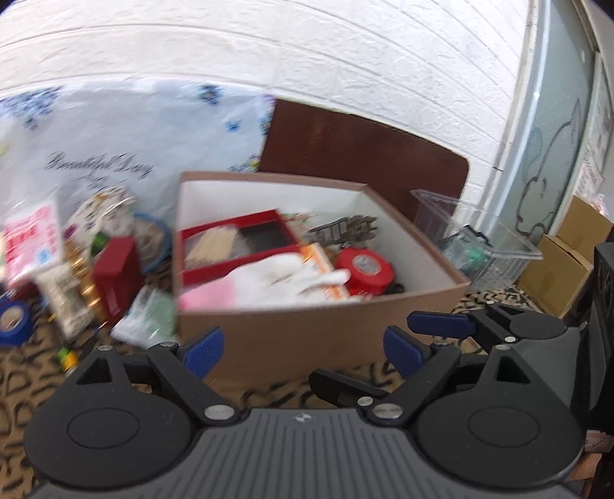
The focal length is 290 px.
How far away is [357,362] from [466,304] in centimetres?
28.9

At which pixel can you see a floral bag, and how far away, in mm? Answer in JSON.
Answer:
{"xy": [134, 154], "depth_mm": 320}

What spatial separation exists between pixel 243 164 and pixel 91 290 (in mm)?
263

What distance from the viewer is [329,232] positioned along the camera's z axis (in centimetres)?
38.3

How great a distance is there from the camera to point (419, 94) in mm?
464

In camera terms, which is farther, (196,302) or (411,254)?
(411,254)

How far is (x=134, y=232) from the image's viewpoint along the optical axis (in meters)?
0.337

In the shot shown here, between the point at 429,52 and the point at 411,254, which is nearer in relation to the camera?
the point at 411,254

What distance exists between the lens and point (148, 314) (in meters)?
0.253

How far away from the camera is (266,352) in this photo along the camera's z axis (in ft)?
0.725

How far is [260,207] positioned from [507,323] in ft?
1.186

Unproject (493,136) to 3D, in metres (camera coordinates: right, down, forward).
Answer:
(0.534, -0.342, 0.610)

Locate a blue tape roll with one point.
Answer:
(15, 320)

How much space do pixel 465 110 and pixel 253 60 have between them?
1.631 feet

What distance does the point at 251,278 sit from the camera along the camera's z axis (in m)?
0.274

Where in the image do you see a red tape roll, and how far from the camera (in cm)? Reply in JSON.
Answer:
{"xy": [364, 265], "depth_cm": 34.4}

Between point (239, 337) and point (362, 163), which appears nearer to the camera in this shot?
point (239, 337)

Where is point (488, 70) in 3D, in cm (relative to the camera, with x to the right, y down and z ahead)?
(46.7, -47.3, 48.2)

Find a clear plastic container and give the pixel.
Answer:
(479, 246)

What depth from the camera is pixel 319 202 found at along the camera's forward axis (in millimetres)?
458

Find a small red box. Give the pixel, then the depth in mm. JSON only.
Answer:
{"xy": [115, 272], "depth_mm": 224}

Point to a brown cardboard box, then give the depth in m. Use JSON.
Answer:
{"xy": [307, 326], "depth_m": 0.214}

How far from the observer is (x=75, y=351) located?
0.698 feet
